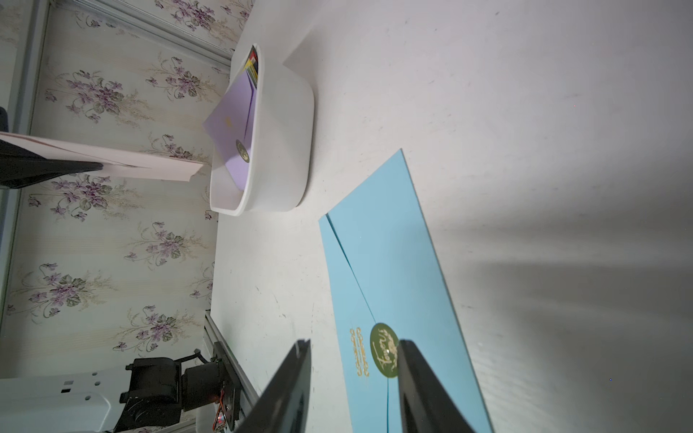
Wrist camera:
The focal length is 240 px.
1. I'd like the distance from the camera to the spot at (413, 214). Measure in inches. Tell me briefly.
The camera is separated from the spot at (413, 214) by 5.9 in.
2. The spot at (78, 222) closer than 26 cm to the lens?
Nope.
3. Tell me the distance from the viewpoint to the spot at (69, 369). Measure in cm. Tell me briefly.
Relative to the camera, the spot at (69, 369) sits at a depth of 55.9 cm.
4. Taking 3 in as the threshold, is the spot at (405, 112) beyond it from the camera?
Yep.
